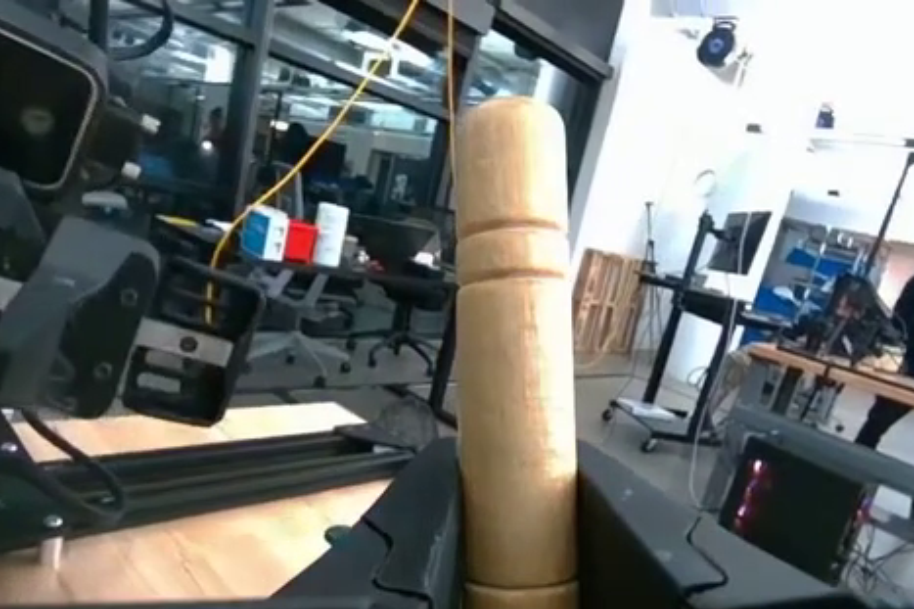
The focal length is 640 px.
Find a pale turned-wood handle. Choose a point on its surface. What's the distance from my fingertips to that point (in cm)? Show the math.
Where the fingertips would meet: pixel (519, 460), depth ~ 10.9 cm
Pale turned-wood handle: pixel (519, 373), depth ~ 8.5 cm
Forward = object depth - fingertip depth = 8.5 - 10.9 = -2.4 cm
Right of the fingertips ~ -0.2 cm
Down from the fingertips ~ -1.6 cm
Straight-line distance = sqrt(forward**2 + right**2 + down**2) = sqrt((-2.4)**2 + (-0.2)**2 + (-1.6)**2) = 2.9 cm
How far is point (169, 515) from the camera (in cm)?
44.1
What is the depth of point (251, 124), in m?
3.403
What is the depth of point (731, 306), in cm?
331.3
